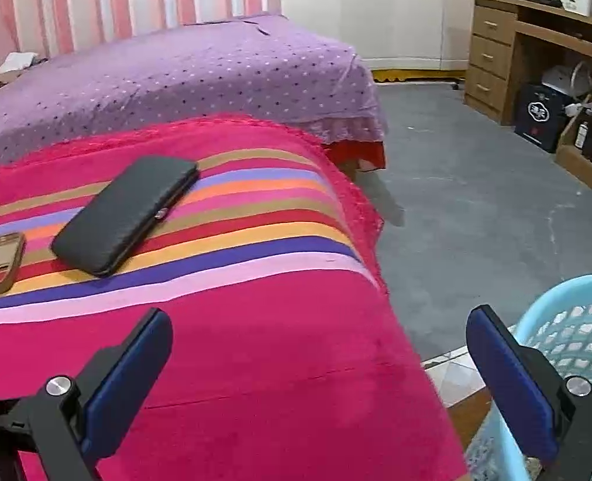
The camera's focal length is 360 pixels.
[request] i need the depth for the point at (364, 93)
[reply] about 95.4 cm
[request] i need the depth for the point at (182, 50)
[reply] about 112.5 cm
[request] i need the depth for the point at (584, 296)
[reply] about 22.2 cm
[request] i need the depth for the point at (184, 90)
[reply] about 87.0 cm
[request] i need the depth for the point at (240, 428)
[reply] about 16.4 cm
[request] i need the depth for the point at (271, 21)
[reply] about 167.8 cm
